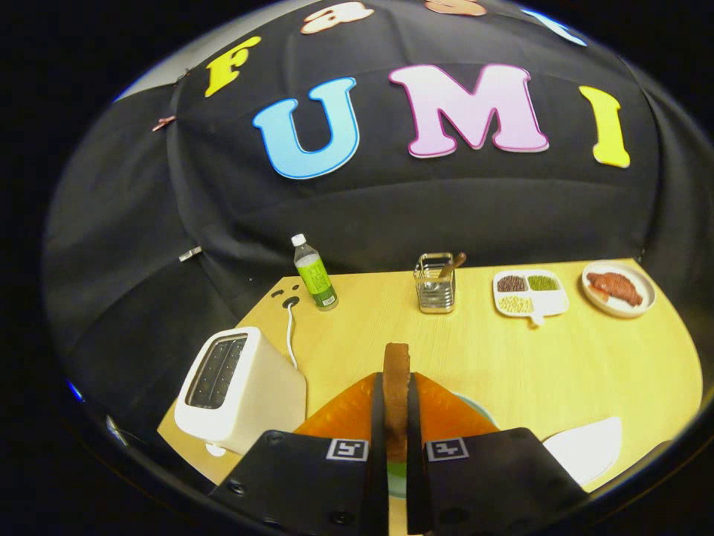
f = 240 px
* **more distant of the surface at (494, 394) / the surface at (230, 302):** The surface at (230, 302).
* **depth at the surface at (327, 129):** 54.6 centimetres.
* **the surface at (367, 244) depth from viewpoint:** 70.3 centimetres.
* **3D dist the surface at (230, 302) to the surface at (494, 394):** 106.6 centimetres.
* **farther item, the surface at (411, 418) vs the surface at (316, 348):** The surface at (316, 348).
